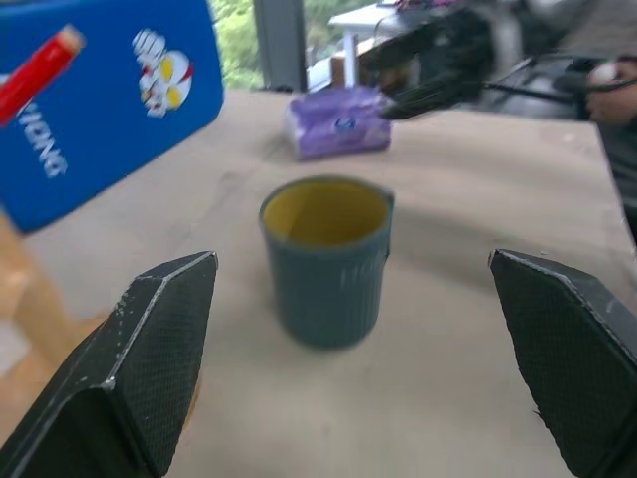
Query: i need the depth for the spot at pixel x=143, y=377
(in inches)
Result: 2.5 inches
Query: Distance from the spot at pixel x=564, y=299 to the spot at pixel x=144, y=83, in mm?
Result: 474 millimetres
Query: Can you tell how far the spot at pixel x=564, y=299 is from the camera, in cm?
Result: 7.1 centimetres
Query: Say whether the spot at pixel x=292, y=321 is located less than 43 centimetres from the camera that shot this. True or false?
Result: true
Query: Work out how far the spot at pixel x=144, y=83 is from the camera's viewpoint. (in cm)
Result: 43.6 centimetres
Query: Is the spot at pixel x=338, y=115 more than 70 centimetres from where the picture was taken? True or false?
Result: false
